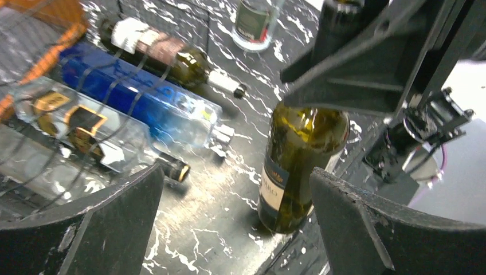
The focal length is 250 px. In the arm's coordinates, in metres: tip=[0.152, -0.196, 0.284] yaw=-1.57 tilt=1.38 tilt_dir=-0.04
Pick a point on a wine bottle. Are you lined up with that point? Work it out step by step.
Wine bottle: at (301, 144)
Going straight down, the gripper lands at: (203, 233)
Gap right in the picture ≈ 0.064 m
Gap up in the picture ≈ 0.043 m
Picture right, in the arm's axes = (cos(yaw), sin(yaw)) = (cos(-1.57), sin(-1.57)) = (0.001, -1.000)
Picture up, in the arm's axes = (-sin(yaw), cos(yaw)) = (1.000, 0.001)
Move = gap right · picture right + gap up · picture up = 0.064 · (0.001, -1.000) + 0.043 · (1.000, 0.001) = (0.043, -0.064) m
Goal = tip + move = (0.152, -0.196) + (0.043, -0.064) = (0.195, -0.260) m
Distance to move = √(0.043² + (-0.064)²) = 0.077 m
Lined up (within 0.02 m)? 0.077 ≥ 0.02, so no
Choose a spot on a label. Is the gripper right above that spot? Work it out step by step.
Label: at (275, 185)
Going straight down, the gripper lands at: (203, 233)
Gap right in the picture ≈ 0.064 m
Gap up in the picture ≈ 0.029 m
Picture right, in the arm's axes = (cos(yaw), sin(yaw)) = (cos(-1.57), sin(-1.57)) = (0.001, -1.000)
Picture up, in the arm's axes = (-sin(yaw), cos(yaw)) = (1.000, 0.001)
Move = gap right · picture right + gap up · picture up = 0.064 · (0.001, -1.000) + 0.029 · (1.000, 0.001) = (0.029, -0.064) m
Goal = tip + move = (0.152, -0.196) + (0.029, -0.064) = (0.181, -0.260) m
Distance to move = √(0.029² + (-0.064)²) = 0.070 m
Lined up (within 0.02 m)? 0.070 ≥ 0.02, so no
